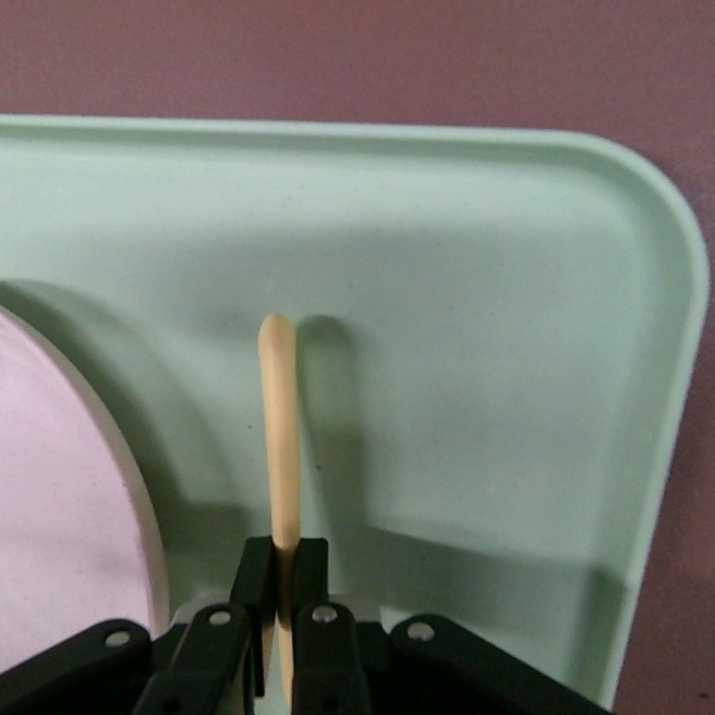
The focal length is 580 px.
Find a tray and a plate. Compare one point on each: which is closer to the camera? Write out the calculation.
Tray: pixel (493, 291), depth ≈ 14.4 cm
Plate: pixel (20, 532), depth ≈ 21.2 cm
Depths: 14.4 < 21.2
Closer to the camera: tray
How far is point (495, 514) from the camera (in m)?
0.15
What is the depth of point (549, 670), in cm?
15.1
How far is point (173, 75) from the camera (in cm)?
17.1
